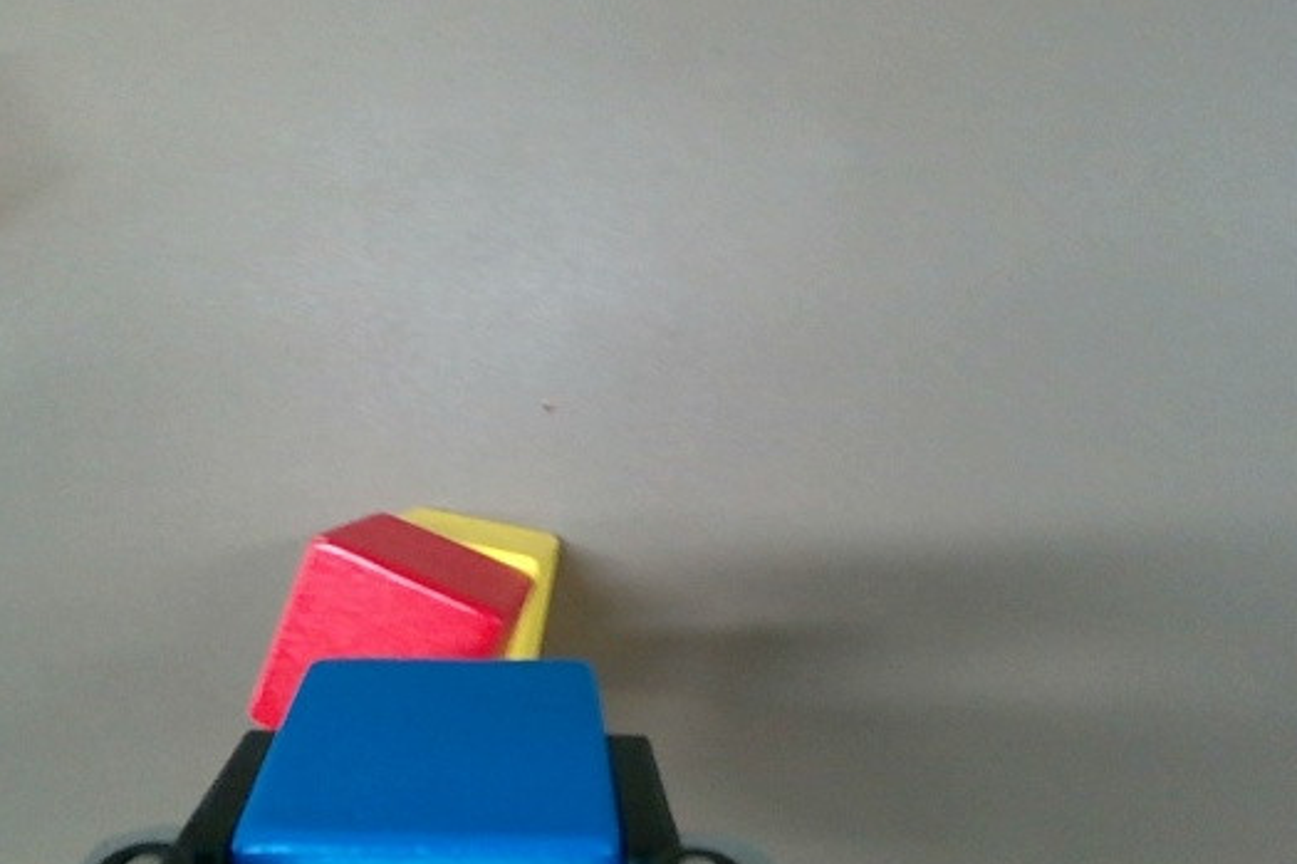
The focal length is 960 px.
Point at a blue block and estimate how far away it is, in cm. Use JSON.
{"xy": [429, 862], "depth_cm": 12.3}
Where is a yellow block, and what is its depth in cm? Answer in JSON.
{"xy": [528, 548], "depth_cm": 29.0}
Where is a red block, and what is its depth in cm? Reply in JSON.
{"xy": [387, 590], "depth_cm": 21.1}
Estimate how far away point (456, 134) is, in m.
0.314
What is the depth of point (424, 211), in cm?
31.7
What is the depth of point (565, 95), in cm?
30.8
